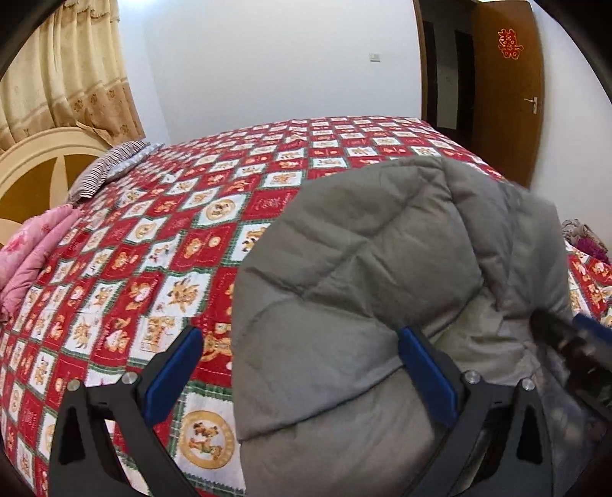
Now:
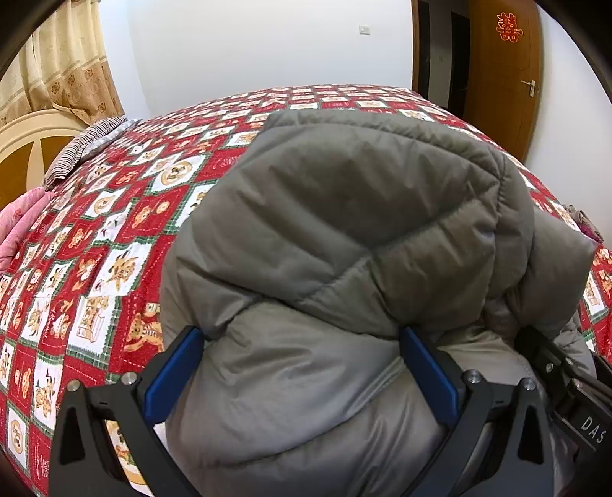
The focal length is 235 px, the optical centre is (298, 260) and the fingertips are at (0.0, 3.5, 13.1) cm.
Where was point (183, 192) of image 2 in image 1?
[232, 229]
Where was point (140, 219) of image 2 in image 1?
[192, 250]
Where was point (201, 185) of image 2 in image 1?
[248, 224]
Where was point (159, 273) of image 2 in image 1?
[224, 299]
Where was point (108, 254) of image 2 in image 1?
[164, 279]
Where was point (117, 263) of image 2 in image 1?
[176, 289]
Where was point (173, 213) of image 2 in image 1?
[226, 248]
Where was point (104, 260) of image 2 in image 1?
[162, 285]
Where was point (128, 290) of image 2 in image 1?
[195, 312]
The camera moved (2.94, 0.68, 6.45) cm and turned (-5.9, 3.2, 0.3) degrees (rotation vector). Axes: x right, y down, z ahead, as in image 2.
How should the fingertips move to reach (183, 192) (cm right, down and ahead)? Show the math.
Match in image 1: (232, 229)
Lens distortion: too large to triangulate
Estimated depth: about 27.3 cm
Right of the camera: about -15.1 cm
Down from the camera: about -9.0 cm
Offset = (right, down, depth) - fingertips = (-15.1, -9.0, 27.3) - (0.0, 3.5, 13.1) = (-15.1, -12.5, 14.2) cm
Is that point where the fingertips would close? no
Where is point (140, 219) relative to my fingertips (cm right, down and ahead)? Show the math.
Match in image 1: (192, 250)
Lens distortion: too large to triangulate
Estimated depth: about 25.2 cm
Right of the camera: about -20.5 cm
Down from the camera: about -5.3 cm
Offset = (right, down, depth) - fingertips = (-20.5, -5.3, 25.2) - (0.0, 3.5, 13.1) = (-20.5, -8.8, 12.1) cm
Is that point where the fingertips would close? no
